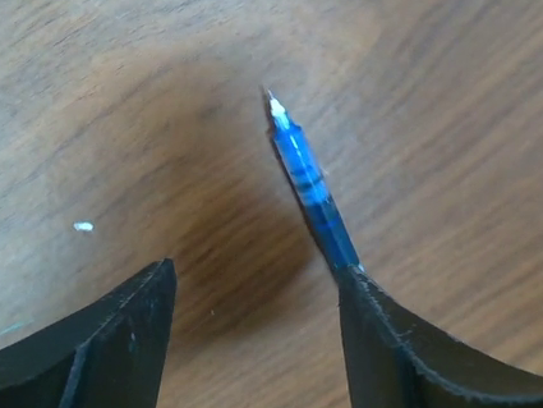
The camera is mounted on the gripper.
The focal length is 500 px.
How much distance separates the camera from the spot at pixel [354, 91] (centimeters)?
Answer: 16.0 centimeters
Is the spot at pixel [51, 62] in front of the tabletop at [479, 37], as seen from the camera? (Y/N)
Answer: Y
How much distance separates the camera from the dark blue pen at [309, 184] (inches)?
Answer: 6.2 inches
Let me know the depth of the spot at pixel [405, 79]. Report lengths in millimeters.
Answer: 162 millimeters
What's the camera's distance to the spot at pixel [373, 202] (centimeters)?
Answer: 17.2 centimeters
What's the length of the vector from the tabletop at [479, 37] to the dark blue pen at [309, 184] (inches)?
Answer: 3.0 inches
